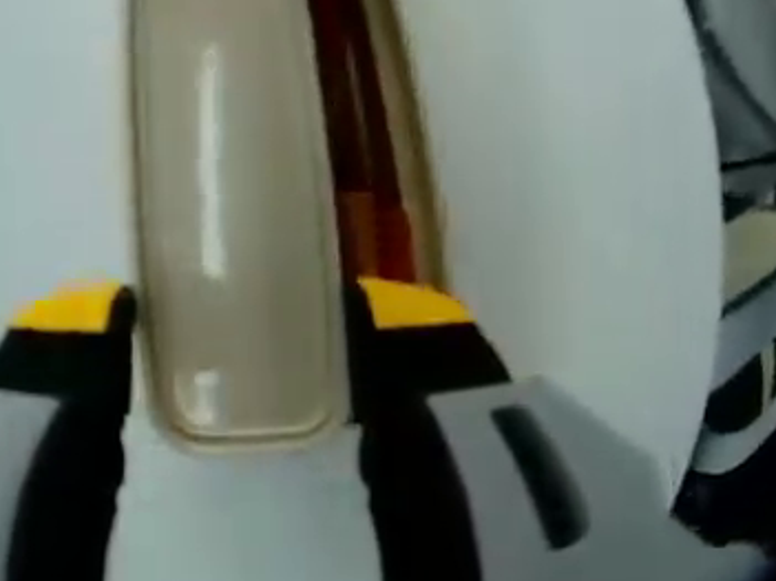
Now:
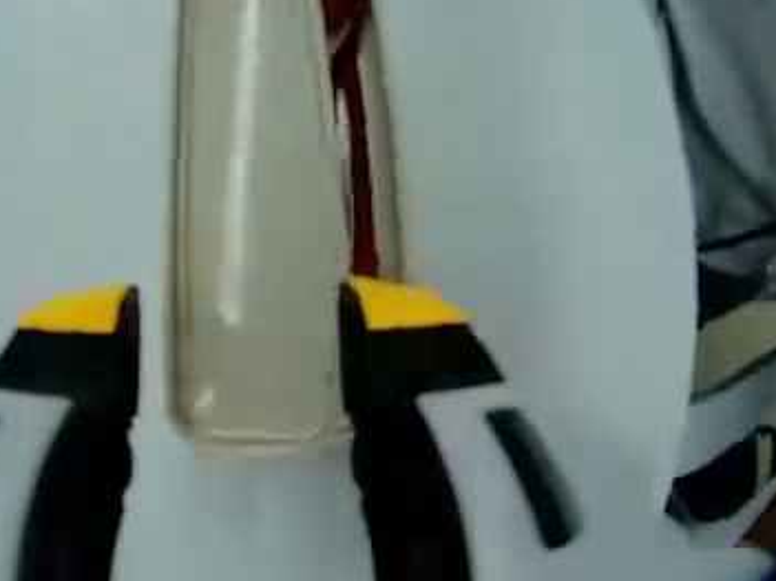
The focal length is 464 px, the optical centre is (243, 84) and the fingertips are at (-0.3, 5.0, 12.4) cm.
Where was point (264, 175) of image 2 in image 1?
[239, 142]
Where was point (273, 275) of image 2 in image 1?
[256, 254]
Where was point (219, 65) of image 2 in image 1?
[185, 22]
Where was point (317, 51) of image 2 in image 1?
out of view
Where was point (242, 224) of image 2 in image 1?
[218, 198]
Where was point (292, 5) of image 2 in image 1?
out of view
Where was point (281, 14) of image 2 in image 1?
out of view
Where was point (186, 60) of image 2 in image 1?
[139, 23]
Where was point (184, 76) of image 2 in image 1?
[144, 40]
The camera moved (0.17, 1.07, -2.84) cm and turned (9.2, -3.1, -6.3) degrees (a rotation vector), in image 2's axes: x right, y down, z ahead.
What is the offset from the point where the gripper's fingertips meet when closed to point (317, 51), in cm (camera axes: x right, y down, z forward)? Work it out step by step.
Same point in image 1: out of view, so can't triangulate
Depth by eye ~ 17.0 cm
Right of the camera = (x - centre x) * depth / focal length = (317 - 243) * 17.0 / 464 = 2.7 cm
Down from the camera = (y - centre y) * depth / focal length = (51 - 84) * 17.0 / 464 = -1.2 cm
Offset = (right, down, depth) - fingertips = (2.7, -1.2, 17.0) - (-0.3, 5.0, 12.4) = (3.0, -6.2, 4.6) cm
Would closing now pinch that exact spot? no
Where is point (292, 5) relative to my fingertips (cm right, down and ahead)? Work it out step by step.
Same point in image 1: out of view, so can't triangulate
Depth by eye ~ 18.3 cm
Right of the camera = (x - centre x) * depth / focal length = (292 - 243) * 18.3 / 464 = 1.9 cm
Down from the camera = (y - centre y) * depth / focal length = (5 - 84) * 18.3 / 464 = -3.1 cm
Offset = (right, down, depth) - fingertips = (1.9, -3.1, 18.3) - (-0.3, 5.0, 12.4) = (2.2, -8.1, 5.9) cm
Would closing now pinch that exact spot? no
